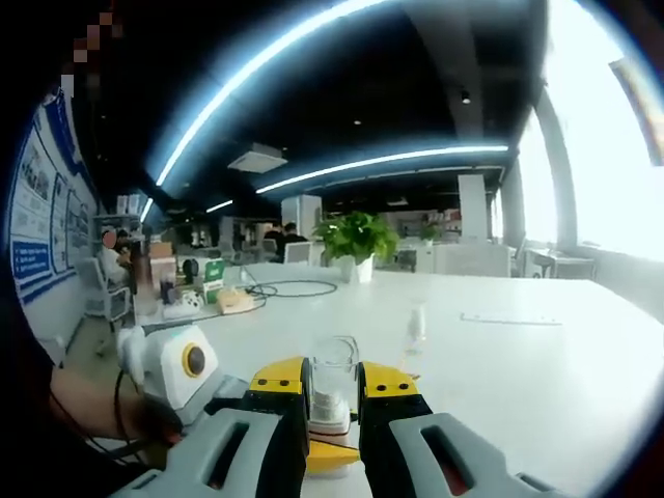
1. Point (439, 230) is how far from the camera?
I'd say 4714 millimetres.
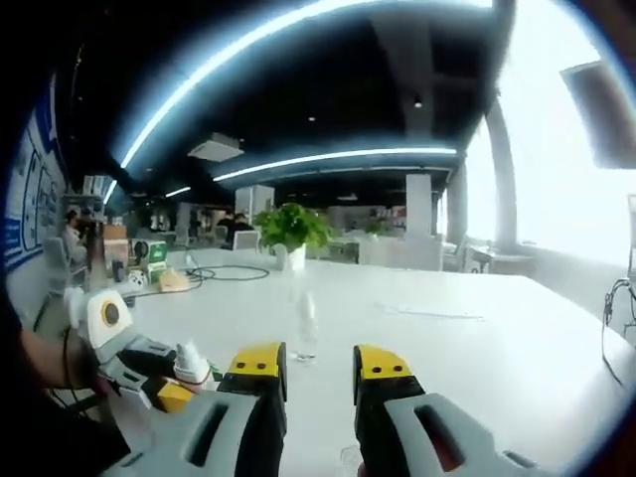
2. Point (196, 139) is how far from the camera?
I'd say 2877 millimetres.
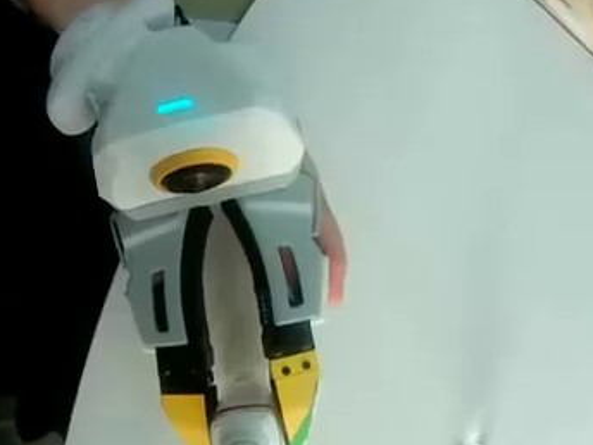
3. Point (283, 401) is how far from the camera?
I'd say 139 millimetres.
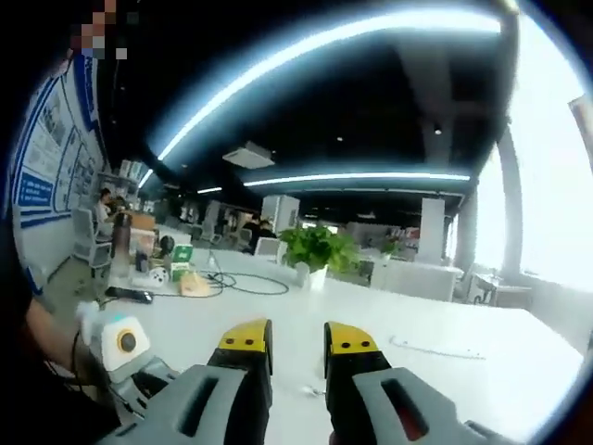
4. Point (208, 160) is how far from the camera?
I'd say 4023 millimetres.
